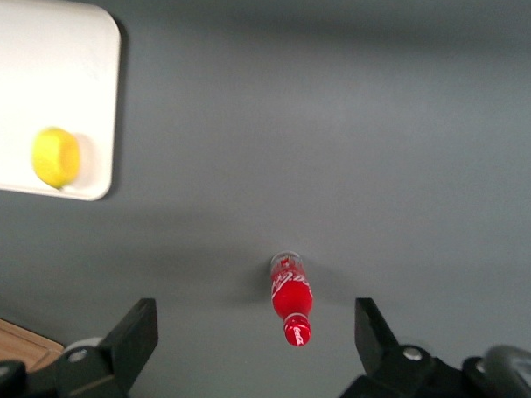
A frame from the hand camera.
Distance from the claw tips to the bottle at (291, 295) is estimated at 249 millimeters.
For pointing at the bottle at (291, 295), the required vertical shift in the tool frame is down.
